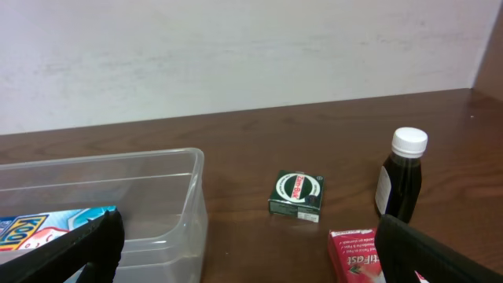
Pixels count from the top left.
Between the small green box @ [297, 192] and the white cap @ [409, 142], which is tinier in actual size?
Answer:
The white cap
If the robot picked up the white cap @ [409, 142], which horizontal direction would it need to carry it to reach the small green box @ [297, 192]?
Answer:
Left
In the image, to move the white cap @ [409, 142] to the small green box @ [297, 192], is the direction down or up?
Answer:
Down
